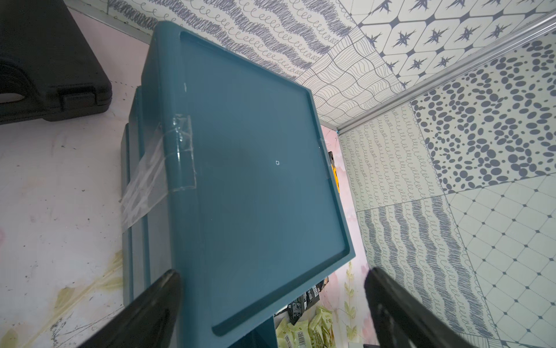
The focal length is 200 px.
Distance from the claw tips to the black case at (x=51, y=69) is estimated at 315mm.
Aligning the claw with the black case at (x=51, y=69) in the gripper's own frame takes 247mm left and 83mm up.
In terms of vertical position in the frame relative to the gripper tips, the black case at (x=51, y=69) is further up.
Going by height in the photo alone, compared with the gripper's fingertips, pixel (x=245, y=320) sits lower.
